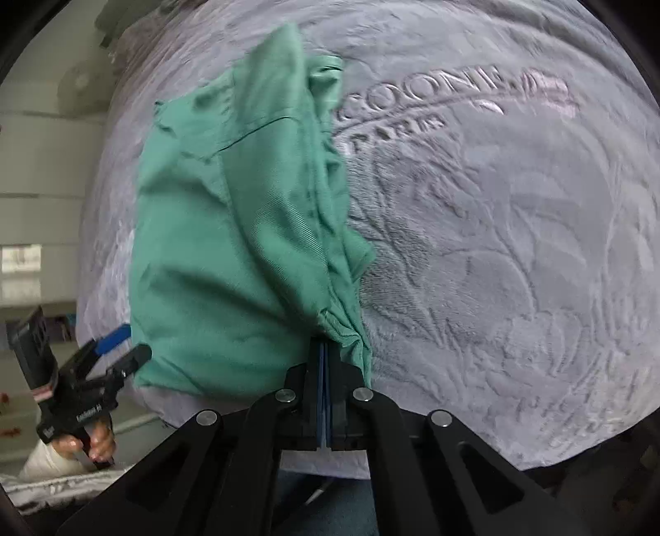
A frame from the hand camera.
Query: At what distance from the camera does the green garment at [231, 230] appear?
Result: It's 13.3 cm away.
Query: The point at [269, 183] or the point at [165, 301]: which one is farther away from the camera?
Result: The point at [165, 301] is farther.
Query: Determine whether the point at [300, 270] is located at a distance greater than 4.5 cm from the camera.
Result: yes
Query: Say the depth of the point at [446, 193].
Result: It's roughly 11.3 cm from the lens.
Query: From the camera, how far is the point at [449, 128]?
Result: It's roughly 11.3 cm from the lens.
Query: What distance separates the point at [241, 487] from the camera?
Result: Its depth is about 4.0 cm.
